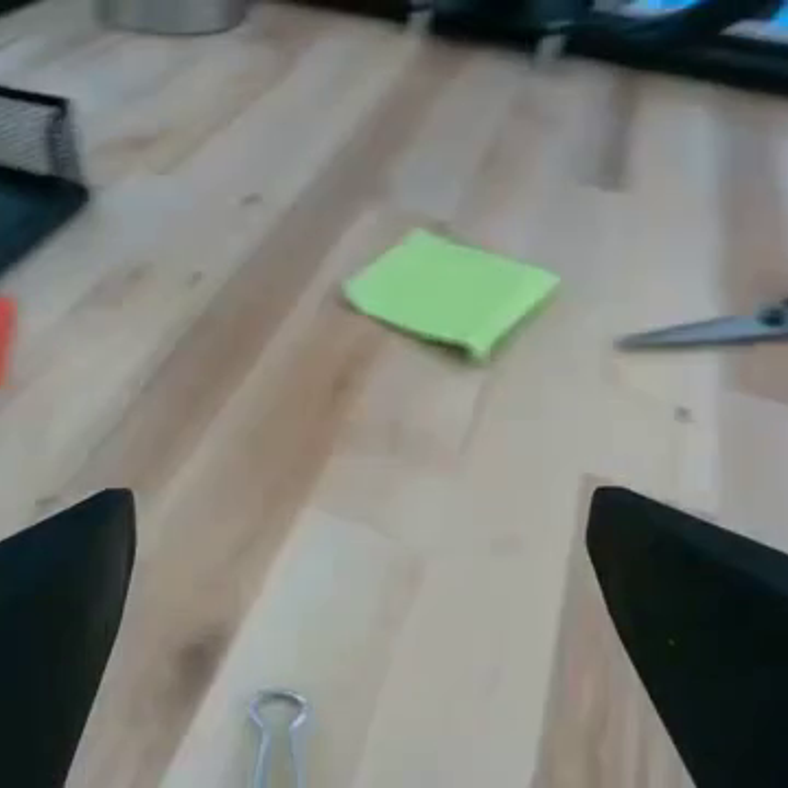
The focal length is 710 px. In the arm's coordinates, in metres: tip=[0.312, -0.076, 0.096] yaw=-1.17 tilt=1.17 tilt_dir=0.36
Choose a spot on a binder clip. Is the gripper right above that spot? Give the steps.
Binder clip: at (276, 719)
Going straight down, the gripper lands at: (303, 773)
Error right in the picture ~ -0.007 m
Error up in the picture ~ 0.014 m
Picture right, in the arm's axes = (cos(yaw), sin(yaw)) = (cos(-1.17), sin(-1.17)) = (0.390, -0.921)
Picture up, in the arm's axes = (-sin(yaw), cos(yaw)) = (0.921, 0.390)
Move = error right * picture right + error up * picture up = -0.007 * (0.390, -0.921) + 0.014 * (0.921, 0.390) = (0.010, 0.012) m
Target = tip + move = (0.312, -0.076) + (0.010, 0.012) = (0.322, -0.064) m
Length of the move = sqrt(0.010**2 + 0.012**2) = 0.016 m
Lined up (within 0.02 m)? 0.016 < 0.02, so yes
